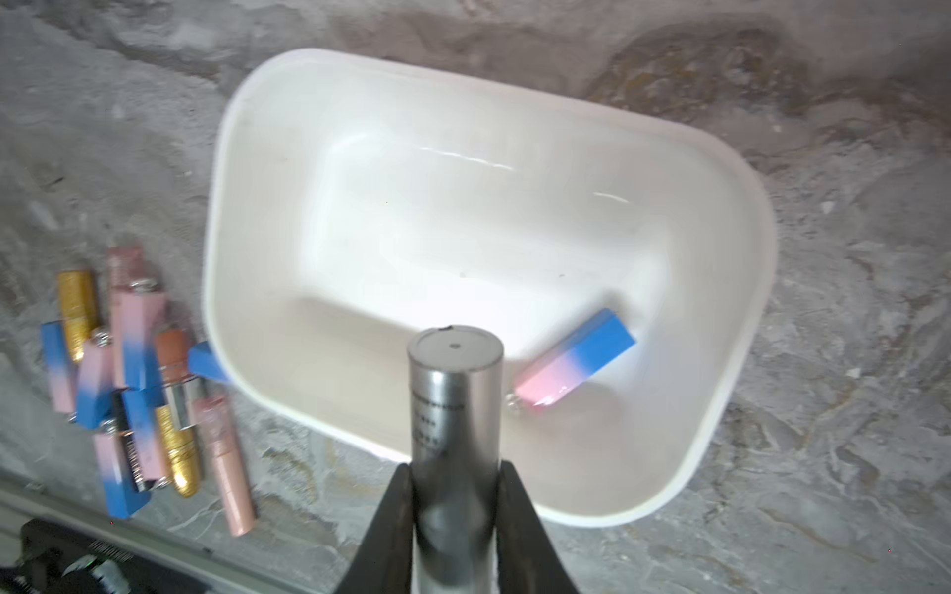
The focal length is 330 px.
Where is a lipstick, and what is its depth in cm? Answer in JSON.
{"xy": [77, 289], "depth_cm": 26.0}
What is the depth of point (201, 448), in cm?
27.6
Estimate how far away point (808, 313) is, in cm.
18.2
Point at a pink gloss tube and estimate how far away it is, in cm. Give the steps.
Pixel: (216, 425)
Endpoints: (208, 398), (247, 531)
Size in pixels = √((247 - 208)² + (531 - 398)²) = 139 px
True size ≈ 10.8 cm
Depth = focal length × true size / size in pixels = 330 × 10.8 / 139 = 25.6 cm
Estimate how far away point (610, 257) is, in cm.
19.3
